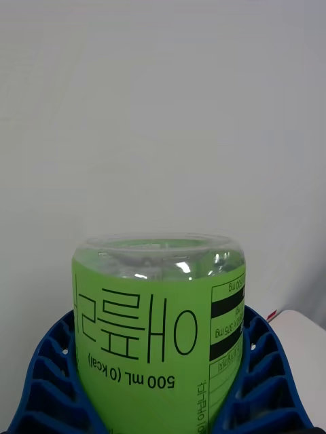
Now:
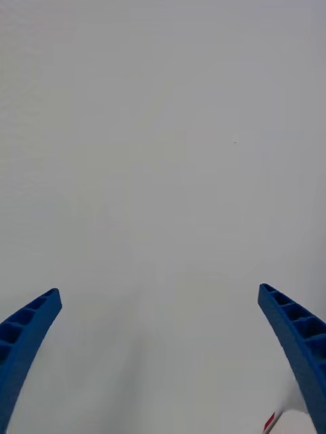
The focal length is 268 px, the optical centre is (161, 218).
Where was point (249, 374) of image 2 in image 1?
[263, 278]
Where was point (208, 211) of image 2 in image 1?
[251, 163]
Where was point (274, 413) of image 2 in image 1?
[275, 310]
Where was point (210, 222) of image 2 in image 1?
[251, 171]
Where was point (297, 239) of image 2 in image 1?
[316, 185]
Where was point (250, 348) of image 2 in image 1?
[266, 260]
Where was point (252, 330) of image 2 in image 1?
[270, 248]
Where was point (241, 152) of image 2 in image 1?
[282, 119]
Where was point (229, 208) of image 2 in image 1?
[266, 161]
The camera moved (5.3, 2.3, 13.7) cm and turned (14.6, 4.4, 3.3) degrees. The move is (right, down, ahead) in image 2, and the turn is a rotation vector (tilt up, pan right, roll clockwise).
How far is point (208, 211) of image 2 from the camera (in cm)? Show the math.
Match in image 1: (251, 163)
Lens distortion: small
Corrected for the turn = (251, 163) rotated by (-14.6, -4.4, -3.3) degrees = (226, 228)
Parallax in x = 226 - 208 = 18 px
Pixels from centre = 226 - 161 = 65 px
Depth = (focal length * move right - pixels from centre * move ahead) / parallax = (268 * 5.3 - 65 * 13.7) / 18 = (1420.4 - 890.5) / 18 = 529.9 / 18 = 29.4 cm
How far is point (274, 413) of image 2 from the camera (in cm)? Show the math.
Match in image 1: (275, 310)
Lens distortion: too large to triangulate
Depth by eye ~ 49.0 cm
